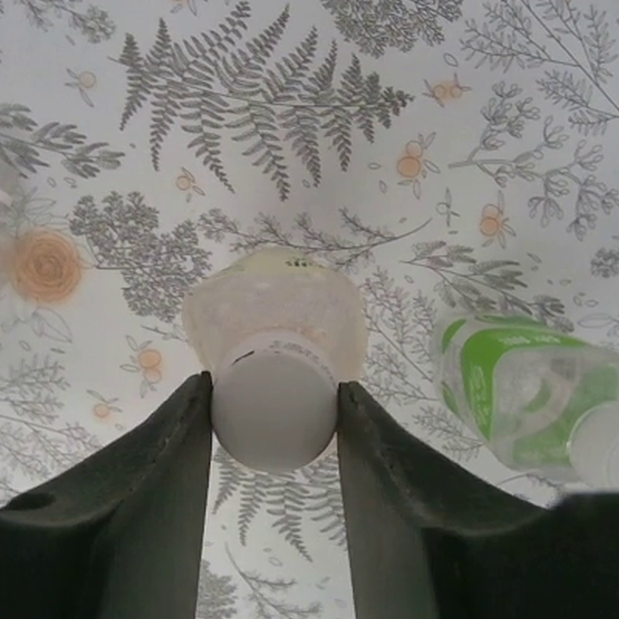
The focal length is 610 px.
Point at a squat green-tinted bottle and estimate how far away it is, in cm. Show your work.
Pixel: (523, 392)
Edge pixels: (542, 475), (574, 338)
Size in the image = √((574 − 542)² + (475 − 338)²) = 141 px
Actual size ≈ 6.0 cm
Depth = focal length × actual size / size in the image = 610 × 6.0 / 141 = 26.0 cm
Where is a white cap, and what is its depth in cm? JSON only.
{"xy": [273, 415], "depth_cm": 14.1}
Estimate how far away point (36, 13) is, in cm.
31.8
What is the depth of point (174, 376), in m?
0.355
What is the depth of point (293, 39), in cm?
32.6
